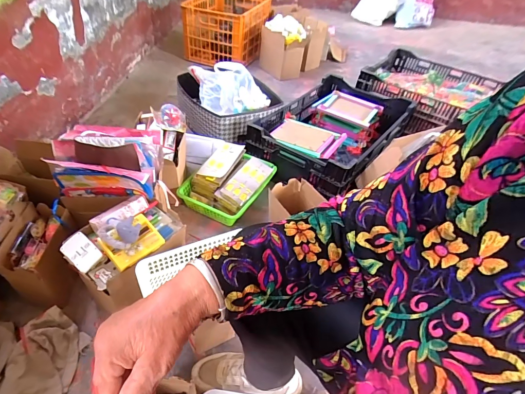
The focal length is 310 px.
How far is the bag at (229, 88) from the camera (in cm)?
130.9
